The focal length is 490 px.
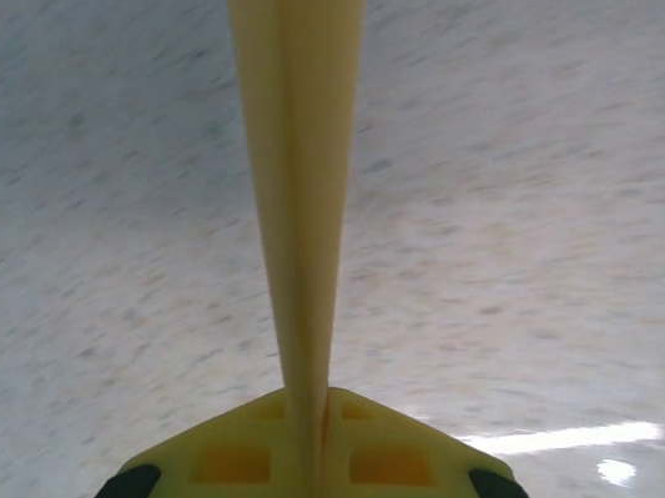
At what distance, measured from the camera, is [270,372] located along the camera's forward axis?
0.690ft

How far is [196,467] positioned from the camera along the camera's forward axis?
64mm

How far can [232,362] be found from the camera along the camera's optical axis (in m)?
0.21

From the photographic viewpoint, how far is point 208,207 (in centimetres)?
20.7

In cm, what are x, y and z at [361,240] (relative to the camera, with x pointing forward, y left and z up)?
(20.4, -1.2, 0.4)

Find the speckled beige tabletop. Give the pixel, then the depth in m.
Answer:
[557, 187], 0.197 m

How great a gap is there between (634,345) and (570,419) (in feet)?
0.13

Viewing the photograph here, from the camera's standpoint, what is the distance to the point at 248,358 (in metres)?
0.21

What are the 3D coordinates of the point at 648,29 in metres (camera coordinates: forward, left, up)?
(0.191, -0.122, 0.085)

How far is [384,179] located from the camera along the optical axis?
201mm

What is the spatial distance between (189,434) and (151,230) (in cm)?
15.6

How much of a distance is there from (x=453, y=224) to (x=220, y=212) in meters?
0.10

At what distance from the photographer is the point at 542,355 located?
202 millimetres

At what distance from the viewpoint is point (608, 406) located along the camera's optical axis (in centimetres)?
20.1

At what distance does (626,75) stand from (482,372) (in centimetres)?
13.1

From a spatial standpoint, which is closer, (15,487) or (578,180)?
(578,180)
